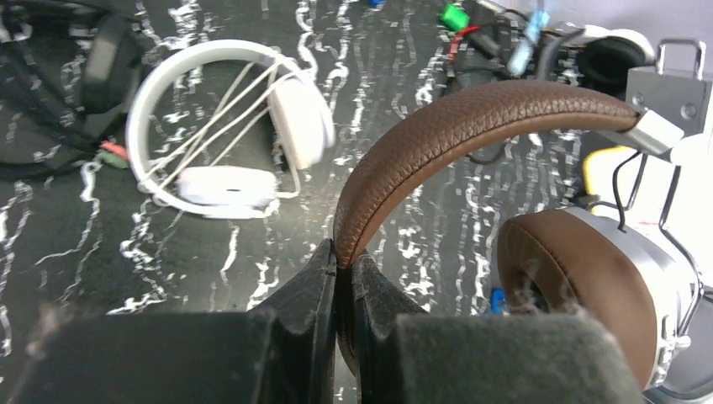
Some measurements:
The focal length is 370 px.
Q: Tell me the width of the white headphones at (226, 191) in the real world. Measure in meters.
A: Roughly 0.192m.
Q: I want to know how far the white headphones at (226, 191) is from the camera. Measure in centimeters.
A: Roughly 32.2cm.
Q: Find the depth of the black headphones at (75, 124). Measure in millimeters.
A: Roughly 332mm.
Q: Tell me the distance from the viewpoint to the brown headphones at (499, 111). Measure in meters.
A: Roughly 0.104m.
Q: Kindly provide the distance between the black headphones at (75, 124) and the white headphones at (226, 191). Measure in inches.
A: Roughly 6.2in.
